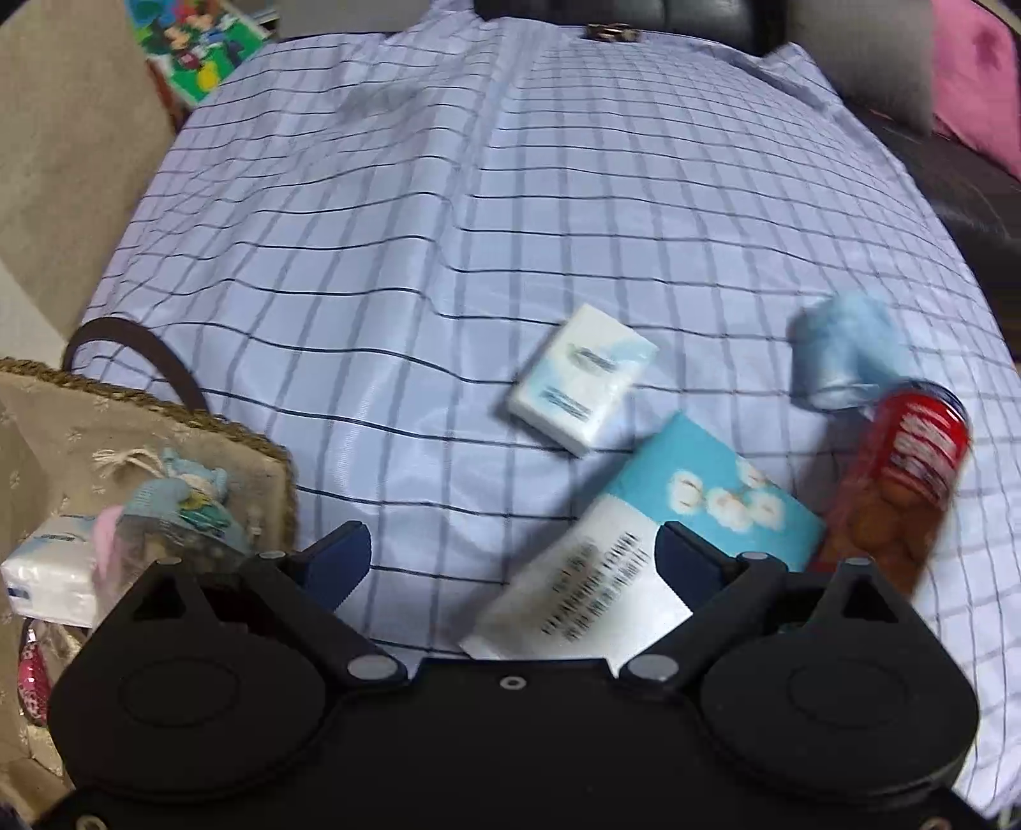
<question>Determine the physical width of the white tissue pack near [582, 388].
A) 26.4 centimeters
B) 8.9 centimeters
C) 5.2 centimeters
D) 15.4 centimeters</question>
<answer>C</answer>
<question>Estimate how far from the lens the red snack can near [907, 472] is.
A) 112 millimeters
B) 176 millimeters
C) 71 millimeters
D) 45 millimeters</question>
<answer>B</answer>
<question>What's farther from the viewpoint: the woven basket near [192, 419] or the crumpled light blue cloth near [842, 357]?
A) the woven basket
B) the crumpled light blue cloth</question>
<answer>B</answer>
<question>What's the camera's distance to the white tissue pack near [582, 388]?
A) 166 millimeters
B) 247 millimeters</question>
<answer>B</answer>
